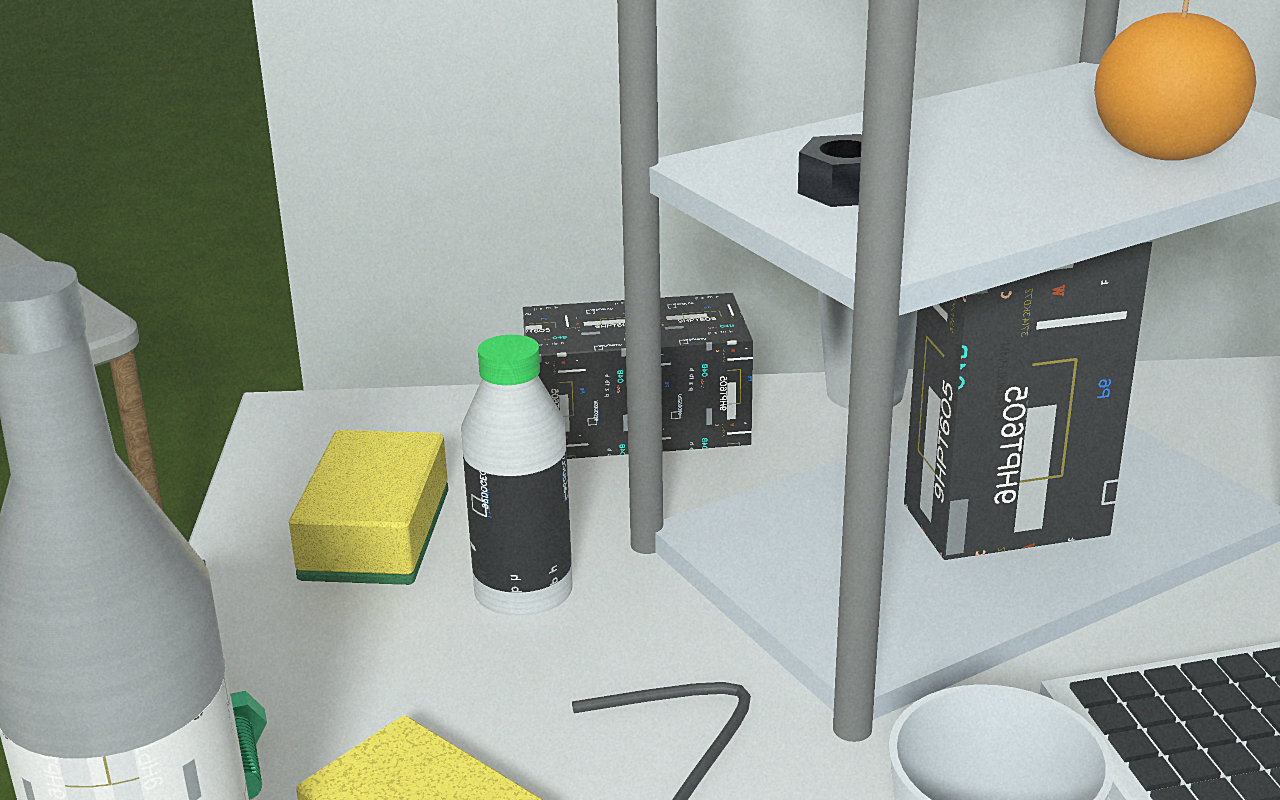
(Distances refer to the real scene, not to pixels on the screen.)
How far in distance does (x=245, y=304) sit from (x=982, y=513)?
7.604ft

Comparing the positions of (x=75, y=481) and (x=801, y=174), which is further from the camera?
(x=801, y=174)

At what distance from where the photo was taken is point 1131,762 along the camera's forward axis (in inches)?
27.76

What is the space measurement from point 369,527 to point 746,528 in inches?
8.01

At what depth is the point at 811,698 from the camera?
2.539ft

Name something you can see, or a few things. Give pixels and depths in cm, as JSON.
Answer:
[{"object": "box", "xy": [689, 372], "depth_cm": 95.9}]

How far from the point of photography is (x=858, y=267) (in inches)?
25.16

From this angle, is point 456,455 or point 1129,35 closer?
point 1129,35

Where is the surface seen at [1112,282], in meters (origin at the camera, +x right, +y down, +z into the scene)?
(0.233, -0.058, 0.794)

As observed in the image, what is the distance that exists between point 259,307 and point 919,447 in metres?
2.259

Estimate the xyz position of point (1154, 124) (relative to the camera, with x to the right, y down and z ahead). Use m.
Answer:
(0.238, -0.127, 0.745)

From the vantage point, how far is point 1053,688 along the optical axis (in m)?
0.755

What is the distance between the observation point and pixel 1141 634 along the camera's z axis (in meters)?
0.814

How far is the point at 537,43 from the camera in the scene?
1212mm

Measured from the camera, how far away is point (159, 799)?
0.535 metres

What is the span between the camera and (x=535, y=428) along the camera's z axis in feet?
2.601

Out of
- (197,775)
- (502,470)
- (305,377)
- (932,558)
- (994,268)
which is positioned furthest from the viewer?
(305,377)

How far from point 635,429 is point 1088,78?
32.0cm
